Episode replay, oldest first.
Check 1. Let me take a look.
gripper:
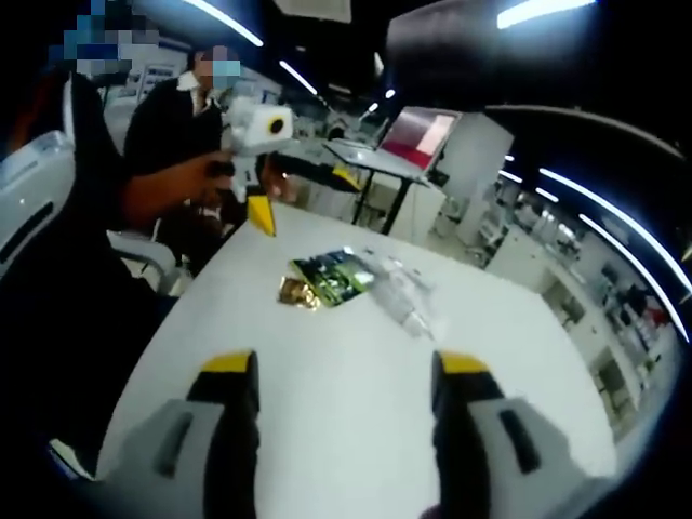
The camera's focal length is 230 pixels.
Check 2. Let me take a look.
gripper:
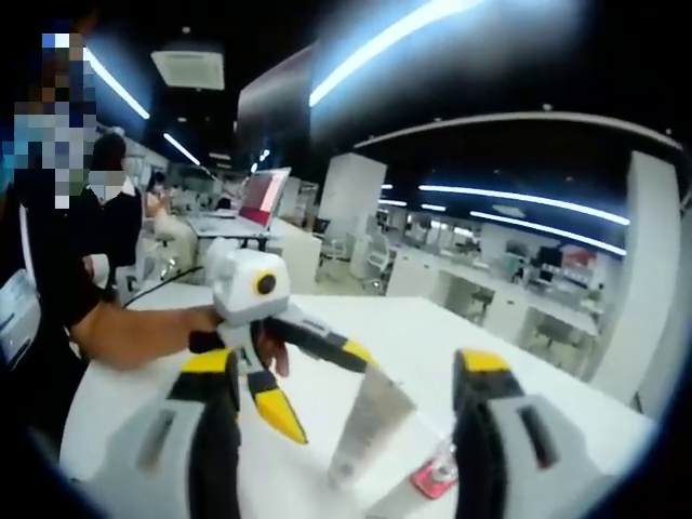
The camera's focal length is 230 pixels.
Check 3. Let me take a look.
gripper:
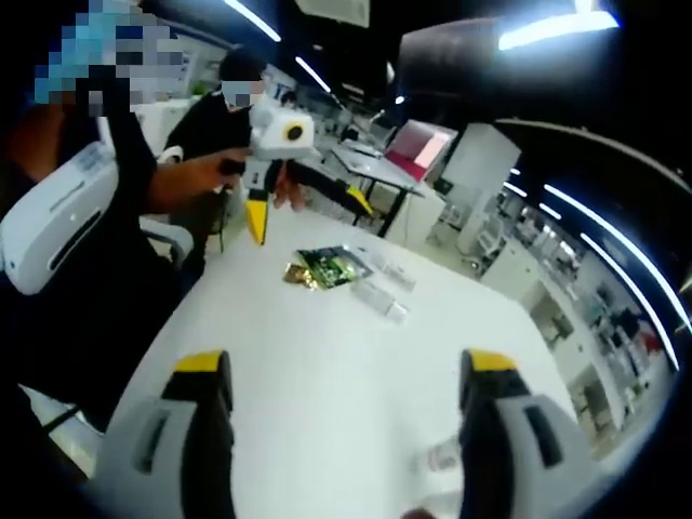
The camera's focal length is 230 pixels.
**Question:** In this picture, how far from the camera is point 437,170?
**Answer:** 182.9 inches.

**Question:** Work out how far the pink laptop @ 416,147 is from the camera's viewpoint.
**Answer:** 30.1 inches.

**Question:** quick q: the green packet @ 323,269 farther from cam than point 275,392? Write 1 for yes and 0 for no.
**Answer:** 1

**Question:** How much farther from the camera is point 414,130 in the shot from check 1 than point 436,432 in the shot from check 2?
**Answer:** 16.8 inches.

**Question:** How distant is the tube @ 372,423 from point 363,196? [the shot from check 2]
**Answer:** 207.1 inches.

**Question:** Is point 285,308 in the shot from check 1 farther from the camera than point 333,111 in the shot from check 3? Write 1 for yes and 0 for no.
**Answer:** 0

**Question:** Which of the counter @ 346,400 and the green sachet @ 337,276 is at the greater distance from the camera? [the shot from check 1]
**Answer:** The green sachet.

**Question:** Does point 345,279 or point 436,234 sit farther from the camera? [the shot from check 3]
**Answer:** Point 436,234.

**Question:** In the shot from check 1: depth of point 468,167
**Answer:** 154.8 inches.

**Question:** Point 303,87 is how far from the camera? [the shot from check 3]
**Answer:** 185.3 inches.

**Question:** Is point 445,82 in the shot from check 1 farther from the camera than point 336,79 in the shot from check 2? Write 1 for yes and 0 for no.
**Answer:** 1

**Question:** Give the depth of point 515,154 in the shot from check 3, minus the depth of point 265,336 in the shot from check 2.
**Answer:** 133.4 inches.

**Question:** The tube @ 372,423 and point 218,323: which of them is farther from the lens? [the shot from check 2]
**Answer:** Point 218,323.

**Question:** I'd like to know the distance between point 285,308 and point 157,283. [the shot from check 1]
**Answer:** 14.6 inches.

